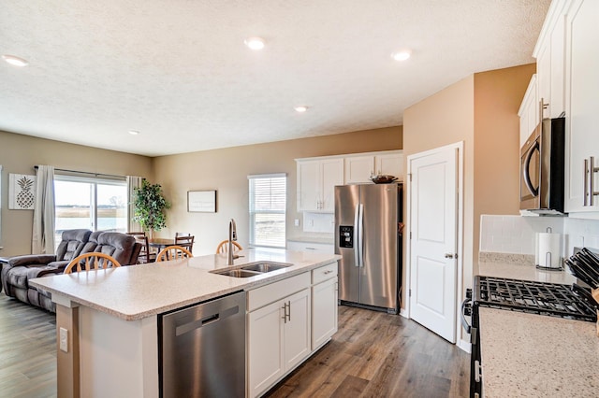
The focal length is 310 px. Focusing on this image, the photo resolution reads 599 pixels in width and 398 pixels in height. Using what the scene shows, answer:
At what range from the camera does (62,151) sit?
600cm

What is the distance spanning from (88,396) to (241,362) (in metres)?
0.85

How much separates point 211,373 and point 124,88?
2.99 meters

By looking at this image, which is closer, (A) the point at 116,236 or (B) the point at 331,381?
(B) the point at 331,381

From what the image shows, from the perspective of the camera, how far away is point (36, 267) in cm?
436

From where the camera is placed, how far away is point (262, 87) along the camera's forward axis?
3318 millimetres

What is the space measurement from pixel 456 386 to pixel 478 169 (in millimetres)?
1856

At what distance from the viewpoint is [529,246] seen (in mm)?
2715

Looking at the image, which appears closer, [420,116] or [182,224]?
[420,116]

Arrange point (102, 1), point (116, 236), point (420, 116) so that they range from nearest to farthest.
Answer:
point (102, 1) < point (420, 116) < point (116, 236)

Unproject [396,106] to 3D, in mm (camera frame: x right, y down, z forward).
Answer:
(1216, -1158, 3939)

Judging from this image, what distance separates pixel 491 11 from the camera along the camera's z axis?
204 centimetres

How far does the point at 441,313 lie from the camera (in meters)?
3.31

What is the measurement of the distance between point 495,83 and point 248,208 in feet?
15.2

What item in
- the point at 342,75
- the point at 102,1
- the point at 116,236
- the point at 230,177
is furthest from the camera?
the point at 230,177

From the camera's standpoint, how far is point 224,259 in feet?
9.68

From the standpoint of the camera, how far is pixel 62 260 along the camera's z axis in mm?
4910

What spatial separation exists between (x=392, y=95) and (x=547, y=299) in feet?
8.57

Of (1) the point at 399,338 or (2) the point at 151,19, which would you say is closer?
(2) the point at 151,19

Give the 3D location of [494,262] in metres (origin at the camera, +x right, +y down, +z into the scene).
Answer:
(1.75, 0.57, 2.82)

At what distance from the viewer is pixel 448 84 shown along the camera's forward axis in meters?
3.22

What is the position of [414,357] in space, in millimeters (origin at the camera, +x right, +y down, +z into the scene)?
(1049, 1452, 2871)

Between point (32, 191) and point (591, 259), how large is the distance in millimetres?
7423
